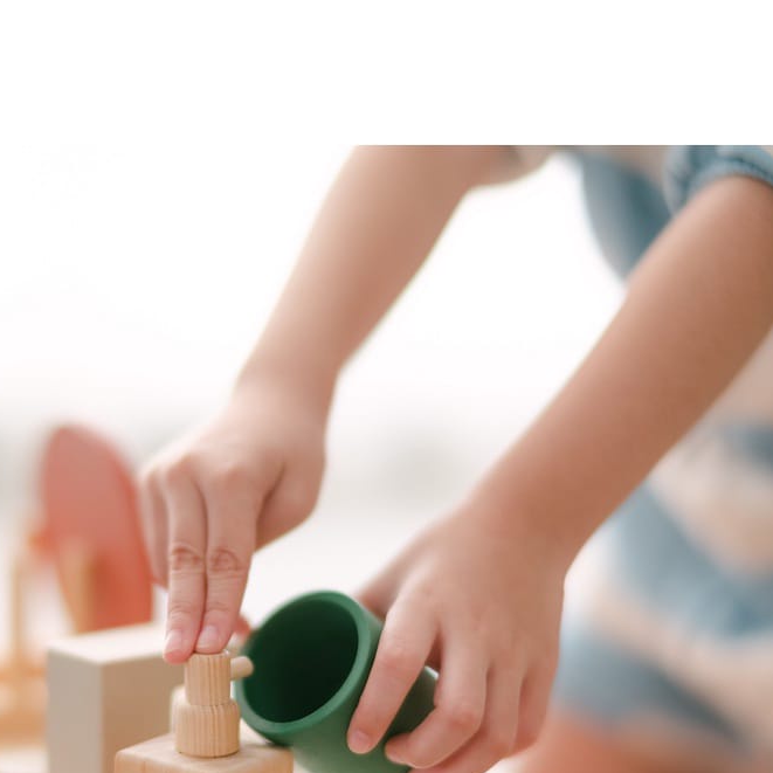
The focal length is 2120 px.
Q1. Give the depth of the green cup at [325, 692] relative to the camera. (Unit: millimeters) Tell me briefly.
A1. 731 mm, roughly.

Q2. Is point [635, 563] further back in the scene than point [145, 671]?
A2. Yes

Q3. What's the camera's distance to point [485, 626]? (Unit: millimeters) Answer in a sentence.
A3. The camera is 684 mm from point [485, 626].

